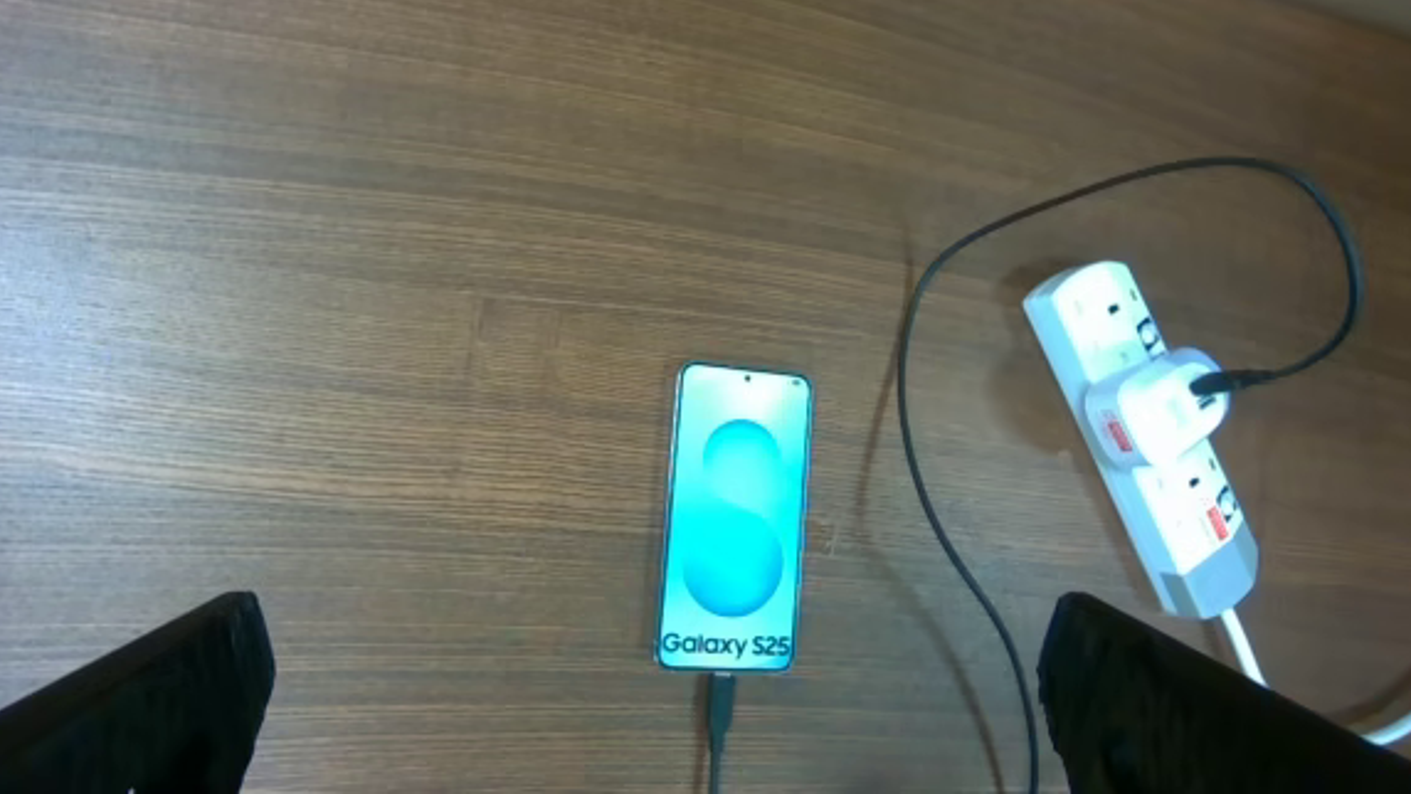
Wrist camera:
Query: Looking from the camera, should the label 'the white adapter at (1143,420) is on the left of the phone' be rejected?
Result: yes
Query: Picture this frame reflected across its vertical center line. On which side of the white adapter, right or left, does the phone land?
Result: right
